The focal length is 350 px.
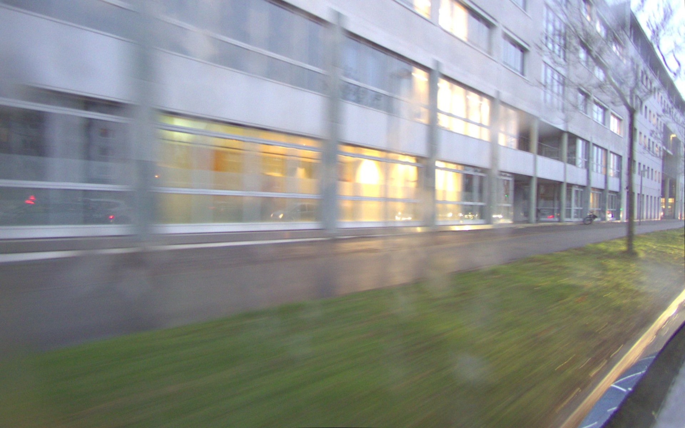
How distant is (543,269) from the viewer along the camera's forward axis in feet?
23.0

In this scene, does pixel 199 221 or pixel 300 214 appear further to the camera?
pixel 300 214

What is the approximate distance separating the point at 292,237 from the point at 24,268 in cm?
580

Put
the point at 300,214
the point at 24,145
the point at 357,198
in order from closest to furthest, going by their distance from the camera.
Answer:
the point at 24,145, the point at 300,214, the point at 357,198

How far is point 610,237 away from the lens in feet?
44.5

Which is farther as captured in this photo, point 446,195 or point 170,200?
point 446,195

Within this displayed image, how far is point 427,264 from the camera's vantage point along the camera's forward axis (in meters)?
7.08

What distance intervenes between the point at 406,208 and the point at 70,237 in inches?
421

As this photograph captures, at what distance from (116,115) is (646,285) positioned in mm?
10980

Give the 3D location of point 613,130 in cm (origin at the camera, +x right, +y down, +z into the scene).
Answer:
(2497, -692, 3207)

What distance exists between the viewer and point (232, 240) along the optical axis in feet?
29.8

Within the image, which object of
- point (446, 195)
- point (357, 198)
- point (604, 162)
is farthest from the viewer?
point (604, 162)

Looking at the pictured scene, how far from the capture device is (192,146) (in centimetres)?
1383

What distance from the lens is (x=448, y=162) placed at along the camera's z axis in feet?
51.8

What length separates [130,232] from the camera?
7.74m

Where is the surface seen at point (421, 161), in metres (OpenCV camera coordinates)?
(3.52, -1.97, 14.97)

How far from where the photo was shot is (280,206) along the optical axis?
10.5 metres

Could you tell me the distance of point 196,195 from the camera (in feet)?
29.1

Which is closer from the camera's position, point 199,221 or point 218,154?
point 199,221

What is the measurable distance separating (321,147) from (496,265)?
6516 mm

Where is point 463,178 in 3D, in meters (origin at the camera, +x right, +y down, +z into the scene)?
(5.93, -1.44, 16.72)

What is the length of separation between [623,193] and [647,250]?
31.4 meters

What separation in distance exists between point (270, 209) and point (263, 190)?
56 cm
